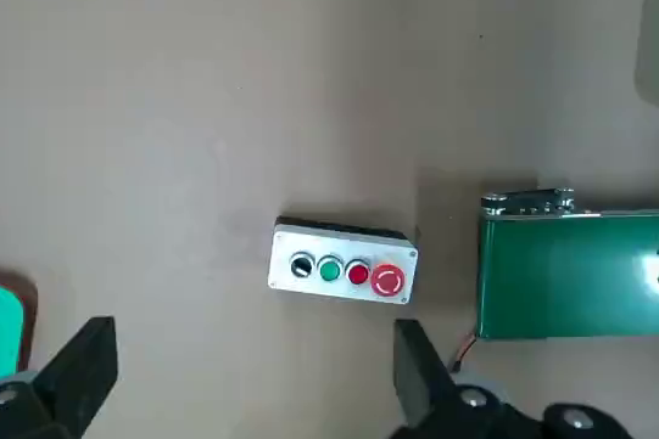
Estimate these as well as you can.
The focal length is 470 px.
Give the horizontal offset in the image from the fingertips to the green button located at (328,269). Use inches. Right 2.1 inches.
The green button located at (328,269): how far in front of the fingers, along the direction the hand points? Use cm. Around 38.0 centimeters.
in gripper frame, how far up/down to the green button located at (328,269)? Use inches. Down 4.3 inches.
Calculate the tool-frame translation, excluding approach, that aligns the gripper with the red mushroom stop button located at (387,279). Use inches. Right 4.8 inches, down 4.6 inches.
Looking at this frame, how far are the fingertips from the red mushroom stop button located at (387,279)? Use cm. Around 41.0 centimeters.
